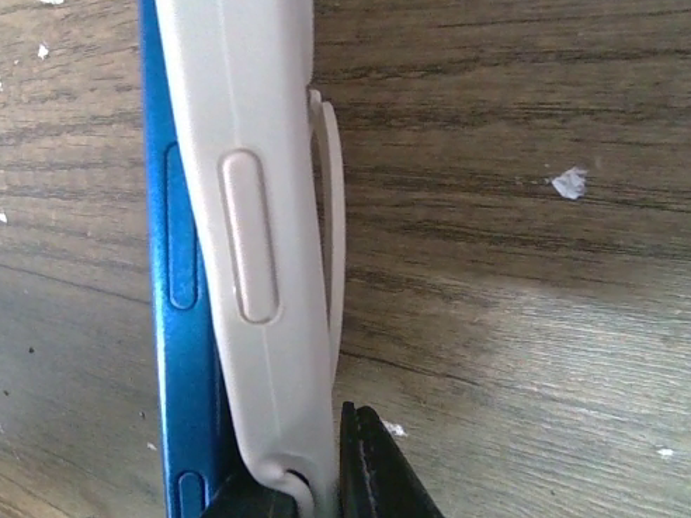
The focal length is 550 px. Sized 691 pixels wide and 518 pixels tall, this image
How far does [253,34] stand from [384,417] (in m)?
0.117

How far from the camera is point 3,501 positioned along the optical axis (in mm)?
305

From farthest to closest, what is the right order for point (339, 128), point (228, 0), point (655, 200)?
point (339, 128) > point (655, 200) > point (228, 0)

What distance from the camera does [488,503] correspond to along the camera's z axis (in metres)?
0.139

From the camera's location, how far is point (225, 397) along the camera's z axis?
0.211 ft

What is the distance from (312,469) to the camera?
6.3 centimetres

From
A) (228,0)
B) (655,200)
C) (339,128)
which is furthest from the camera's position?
(339,128)

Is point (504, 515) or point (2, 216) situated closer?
point (504, 515)

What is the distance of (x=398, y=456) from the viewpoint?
74mm

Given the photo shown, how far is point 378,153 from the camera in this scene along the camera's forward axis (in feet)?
0.384

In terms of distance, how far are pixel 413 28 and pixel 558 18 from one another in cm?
2.6

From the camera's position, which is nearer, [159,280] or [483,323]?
[159,280]

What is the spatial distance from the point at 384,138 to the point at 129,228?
0.090 metres

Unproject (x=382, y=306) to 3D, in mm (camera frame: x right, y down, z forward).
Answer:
(9, 11, 131)

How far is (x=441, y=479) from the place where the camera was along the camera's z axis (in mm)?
143

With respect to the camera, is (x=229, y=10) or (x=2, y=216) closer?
(x=229, y=10)

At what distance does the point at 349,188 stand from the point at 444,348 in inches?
1.68

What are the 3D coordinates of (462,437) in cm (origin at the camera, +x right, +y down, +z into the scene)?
(2.8, 4.3, 13.5)

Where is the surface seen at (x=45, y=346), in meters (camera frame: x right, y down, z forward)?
(-0.122, 0.035, 0.215)

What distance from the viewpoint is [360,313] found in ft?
0.443

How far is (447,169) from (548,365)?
46mm

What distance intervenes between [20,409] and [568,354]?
24.4 cm

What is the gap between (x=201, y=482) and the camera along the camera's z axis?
0.220 ft
